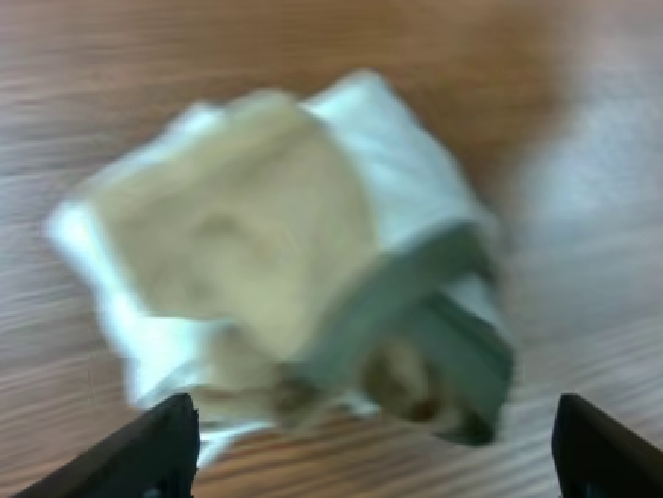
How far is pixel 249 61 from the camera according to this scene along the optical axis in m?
0.19

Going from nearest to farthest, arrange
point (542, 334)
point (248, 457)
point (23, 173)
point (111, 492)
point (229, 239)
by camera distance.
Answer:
1. point (111, 492)
2. point (229, 239)
3. point (23, 173)
4. point (248, 457)
5. point (542, 334)

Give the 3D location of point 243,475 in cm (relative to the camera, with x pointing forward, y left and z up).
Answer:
(20.1, 3.5, -9.0)

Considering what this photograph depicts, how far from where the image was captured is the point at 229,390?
13.3cm

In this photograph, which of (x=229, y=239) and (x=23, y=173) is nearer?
(x=229, y=239)

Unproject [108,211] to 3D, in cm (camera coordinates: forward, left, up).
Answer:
(13.7, 5.9, 1.0)

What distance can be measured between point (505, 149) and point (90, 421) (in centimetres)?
19.9

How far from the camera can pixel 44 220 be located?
0.18 m

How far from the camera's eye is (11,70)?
0.17m

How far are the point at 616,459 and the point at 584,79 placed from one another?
0.20 meters

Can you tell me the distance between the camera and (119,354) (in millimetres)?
188

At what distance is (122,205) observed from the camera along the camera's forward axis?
136mm

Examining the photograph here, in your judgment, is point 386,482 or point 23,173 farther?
point 386,482

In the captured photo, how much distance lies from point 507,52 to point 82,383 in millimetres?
217

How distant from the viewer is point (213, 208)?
0.415 ft

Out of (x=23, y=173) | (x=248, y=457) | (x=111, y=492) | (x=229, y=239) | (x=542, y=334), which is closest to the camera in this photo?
(x=111, y=492)

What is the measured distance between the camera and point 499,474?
0.22 m

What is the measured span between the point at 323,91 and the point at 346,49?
0.02m

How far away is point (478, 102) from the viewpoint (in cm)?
21.0

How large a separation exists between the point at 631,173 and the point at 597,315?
7.2 centimetres

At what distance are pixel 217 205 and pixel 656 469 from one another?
0.343ft

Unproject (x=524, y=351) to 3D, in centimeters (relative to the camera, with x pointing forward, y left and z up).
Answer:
(22.2, -9.0, -4.8)

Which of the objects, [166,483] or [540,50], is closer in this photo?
[166,483]
